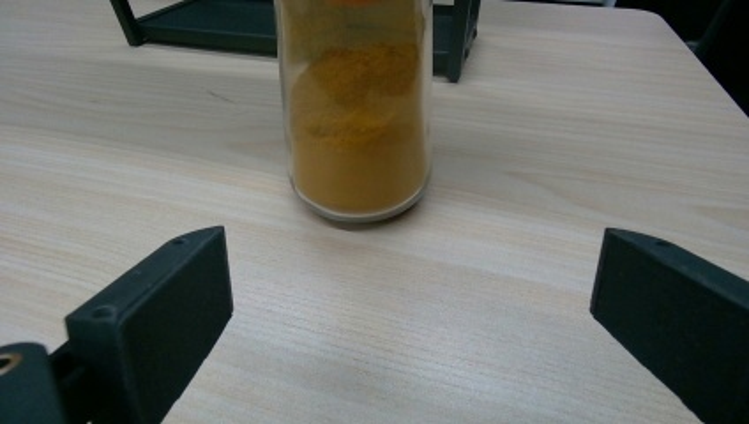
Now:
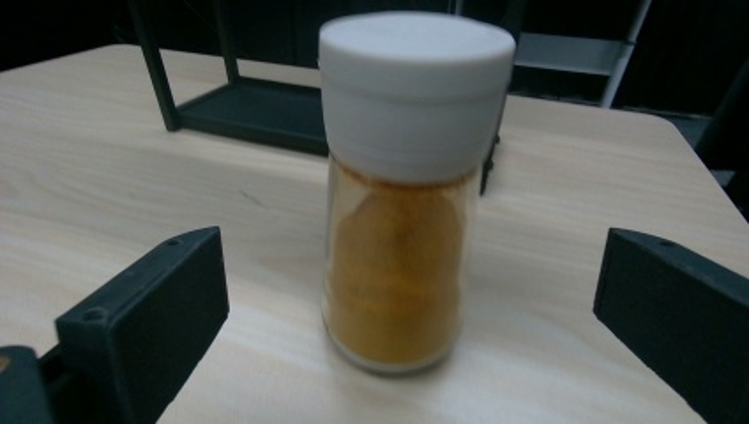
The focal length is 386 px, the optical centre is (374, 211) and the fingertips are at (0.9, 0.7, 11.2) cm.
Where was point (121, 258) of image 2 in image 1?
[86, 152]
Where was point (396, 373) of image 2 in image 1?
[365, 222]
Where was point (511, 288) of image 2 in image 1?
[483, 155]
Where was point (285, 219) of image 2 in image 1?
[254, 112]
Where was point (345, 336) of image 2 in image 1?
[310, 186]
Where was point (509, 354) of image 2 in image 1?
[479, 206]
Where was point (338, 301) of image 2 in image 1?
[297, 143]
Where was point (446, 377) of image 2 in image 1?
[415, 226]
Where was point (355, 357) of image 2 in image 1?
[323, 210]
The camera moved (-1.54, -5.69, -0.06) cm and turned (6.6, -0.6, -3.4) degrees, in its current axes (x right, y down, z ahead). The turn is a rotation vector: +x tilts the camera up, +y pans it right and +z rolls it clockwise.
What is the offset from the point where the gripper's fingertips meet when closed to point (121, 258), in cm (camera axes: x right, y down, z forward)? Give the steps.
Same point in image 1: (86, 152)
Lens distortion: small
With the camera's turn undone = (86, 152) rotated by (-6.6, 0.6, 3.4) degrees = (99, 181)
Disparity in y = 181 − 258 = -77 px
Pixels from centre = 181 − 211 = -30 px
Depth = (focal length × move down − pixels from centre × move ahead) ÷ disparity = (386 × (-5.69) − (-30) × (-0.06)) ÷ (-77) = (-2196.34 − 1.8) ÷ (-77) = -2198.14 ÷ (-77) = 28.5 cm
Right of the camera ≈ -18.9 cm
Down from the camera ≈ 3.5 cm
From the fingertips = (right, down, depth) − fingertips = (-18.9, 3.5, 28.5) − (0.9, 0.7, 11.2) = (-19.8, 2.8, 17.3) cm
Between the fingers? no
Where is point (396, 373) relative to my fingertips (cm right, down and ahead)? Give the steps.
Same point in image 1: (365, 222)
Lens distortion: small
With the camera's turn undone = (365, 222) rotated by (-6.6, 0.6, 3.4) degrees = (367, 266)
Disparity in y = 266 − 373 = -107 px
Pixels from centre = 266 − 211 = 55 px
Depth = (focal length × move down − pixels from centre × move ahead) ÷ disparity = (386 × (-5.69) − 55 × (-0.06)) ÷ (-107) = (-2196.34 − (-3.3)) ÷ (-107) = -2193.04 ÷ (-107) = 20.5 cm
Right of the camera = (x − centre x) × depth ÷ focal length = (396 − 374) × 20.5 ÷ 386 = 1.2 cm
Down from the camera = (y − centre y) × depth ÷ focal length = (373 − 211) × 20.5 ÷ 386 = 8.6 cm
From the fingertips = (right, down, depth) − fingertips = (1.2, 8.6, 20.5) − (0.9, 0.7, 11.2) = (0.3, 7.9, 9.3) cm
Between the fingers? no
